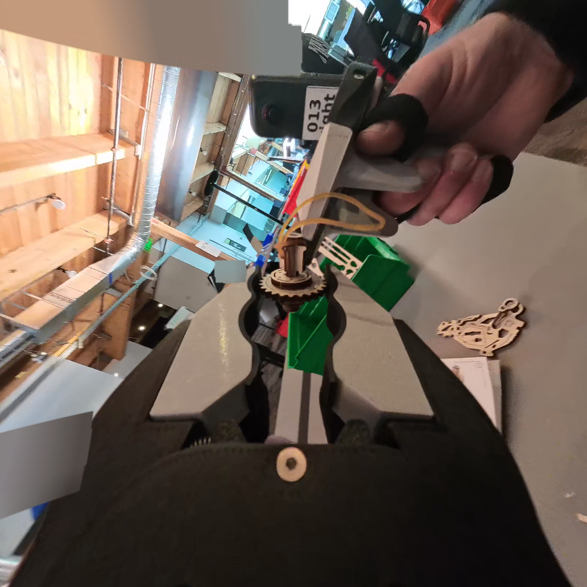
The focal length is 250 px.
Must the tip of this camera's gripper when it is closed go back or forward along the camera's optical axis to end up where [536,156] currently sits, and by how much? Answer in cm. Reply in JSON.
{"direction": "forward", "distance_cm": 16.0}

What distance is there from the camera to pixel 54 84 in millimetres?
2543

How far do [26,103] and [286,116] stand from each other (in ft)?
12.354

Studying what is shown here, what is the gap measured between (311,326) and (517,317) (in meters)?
0.455

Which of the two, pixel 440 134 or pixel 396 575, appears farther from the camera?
pixel 440 134

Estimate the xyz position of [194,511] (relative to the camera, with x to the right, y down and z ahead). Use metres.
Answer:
(-0.017, 0.038, 0.043)

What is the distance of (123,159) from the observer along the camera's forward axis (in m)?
3.795

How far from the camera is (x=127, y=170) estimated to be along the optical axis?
391.8 centimetres

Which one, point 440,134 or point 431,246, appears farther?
point 431,246

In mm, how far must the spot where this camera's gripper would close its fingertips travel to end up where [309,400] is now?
499

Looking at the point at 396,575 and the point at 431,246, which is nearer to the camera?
the point at 396,575

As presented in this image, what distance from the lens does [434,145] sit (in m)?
0.166

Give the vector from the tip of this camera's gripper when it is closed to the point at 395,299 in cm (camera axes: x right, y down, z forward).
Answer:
(17.9, 2.5, 28.1)

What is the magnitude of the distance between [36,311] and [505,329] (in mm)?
4053

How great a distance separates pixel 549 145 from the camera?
1.084m

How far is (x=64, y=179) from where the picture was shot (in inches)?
124.05

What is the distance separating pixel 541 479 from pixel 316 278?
0.239m

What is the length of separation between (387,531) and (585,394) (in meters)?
0.252

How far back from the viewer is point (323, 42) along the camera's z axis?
2.119 m

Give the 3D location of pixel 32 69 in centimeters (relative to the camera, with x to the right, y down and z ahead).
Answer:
(-243.4, -208.9, 229.5)

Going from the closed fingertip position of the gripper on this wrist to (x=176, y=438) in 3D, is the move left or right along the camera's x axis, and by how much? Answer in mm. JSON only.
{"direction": "left", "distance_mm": 27}

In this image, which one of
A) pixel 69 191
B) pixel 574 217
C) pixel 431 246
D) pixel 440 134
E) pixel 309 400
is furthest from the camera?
pixel 69 191

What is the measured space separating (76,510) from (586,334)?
12.45 inches

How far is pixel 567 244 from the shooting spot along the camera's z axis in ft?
0.782

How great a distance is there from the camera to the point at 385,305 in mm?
438

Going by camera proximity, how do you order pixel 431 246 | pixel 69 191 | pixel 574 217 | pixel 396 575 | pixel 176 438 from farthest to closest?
pixel 69 191 > pixel 431 246 > pixel 574 217 > pixel 176 438 > pixel 396 575

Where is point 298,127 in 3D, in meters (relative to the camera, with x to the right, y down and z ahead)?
(0.004, -0.145, 0.215)
